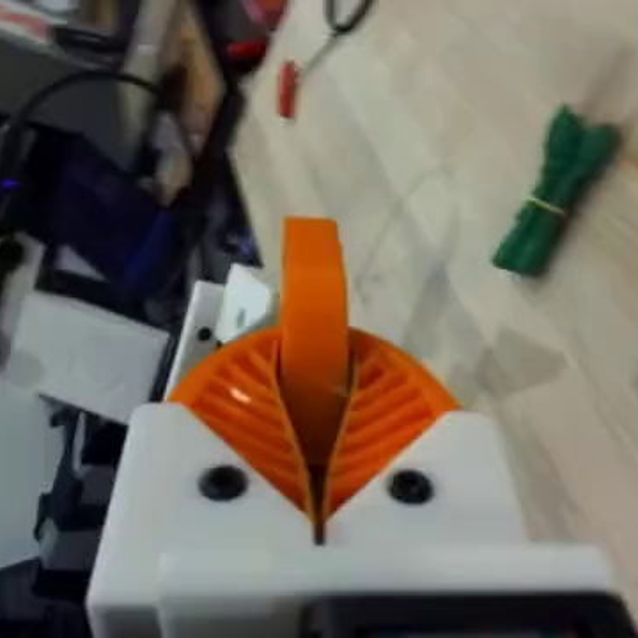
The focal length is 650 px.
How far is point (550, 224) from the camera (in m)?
0.38
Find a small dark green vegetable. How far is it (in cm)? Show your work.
Pixel: (552, 188)
Opposite edges: (523, 275), (588, 123)
Size in pixels = √((588 - 523)² + (275 - 123)²) = 165 px
Actual size ≈ 9.0 cm
Depth = focal length · actual size / size in pixels = 650 · 9.0 / 165 = 35.5 cm
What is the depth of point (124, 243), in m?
1.19
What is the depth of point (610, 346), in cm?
34.0
